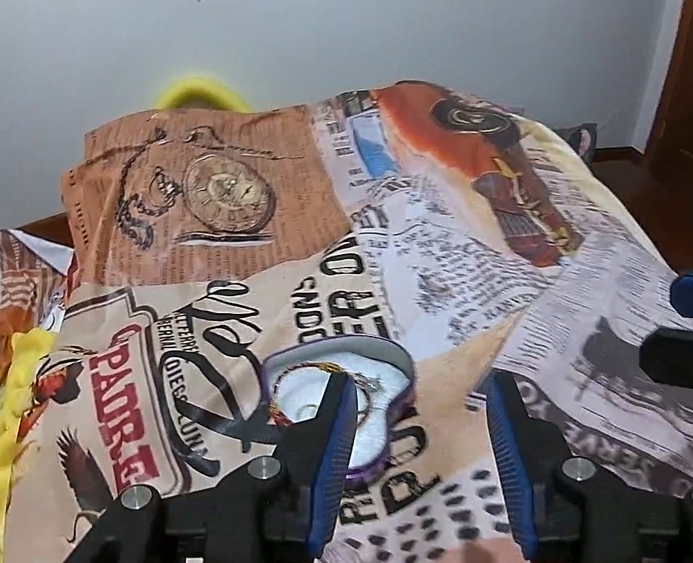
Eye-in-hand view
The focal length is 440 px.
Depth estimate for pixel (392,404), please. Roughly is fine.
265 mm.
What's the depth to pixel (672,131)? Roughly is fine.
1588 mm.
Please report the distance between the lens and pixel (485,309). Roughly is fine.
332 mm.
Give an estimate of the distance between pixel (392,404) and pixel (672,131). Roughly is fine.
2171 mm.
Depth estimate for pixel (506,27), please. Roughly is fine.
1340 mm.
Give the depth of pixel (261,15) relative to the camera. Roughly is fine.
1131 mm.
